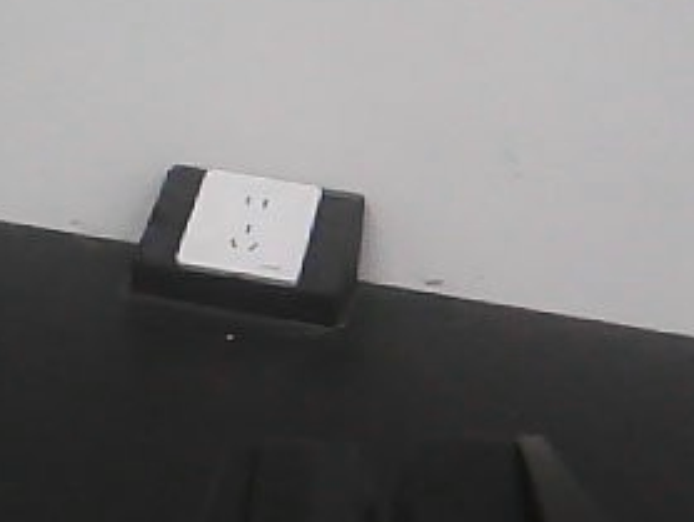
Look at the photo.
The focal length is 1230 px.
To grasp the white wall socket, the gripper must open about 3.3 inches.
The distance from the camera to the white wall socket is 33.3 inches.
